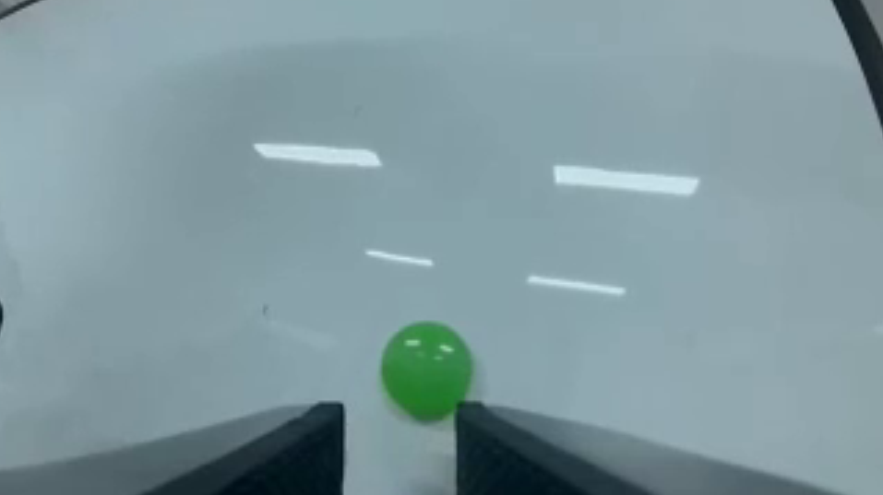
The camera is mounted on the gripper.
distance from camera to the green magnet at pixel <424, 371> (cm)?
12.8 cm, roughly.
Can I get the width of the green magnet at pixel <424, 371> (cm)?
3.0 cm or so.
